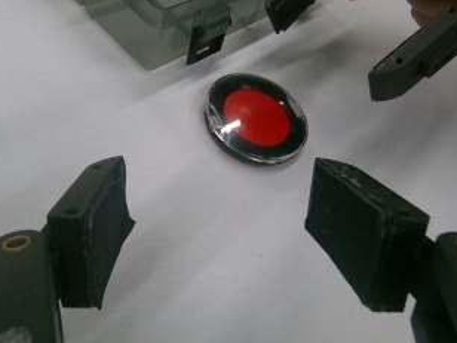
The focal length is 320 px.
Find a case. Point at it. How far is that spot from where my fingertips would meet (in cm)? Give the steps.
Where the fingertips would meet: pixel (214, 195), depth ≈ 11.2 cm
Case: pixel (257, 119), depth ≈ 18.1 cm
Forward = object depth - fingertip depth = 18.1 - 11.2 = 6.9 cm
Right of the fingertips ≈ 3.1 cm
Down from the fingertips ≈ -3.8 cm
Total distance = √(forward² + right² + down²) = √(6.9² + 3.1² + (-3.8)²) = 8.5 cm
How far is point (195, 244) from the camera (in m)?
0.146
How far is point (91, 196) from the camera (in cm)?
6.8
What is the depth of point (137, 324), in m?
0.125
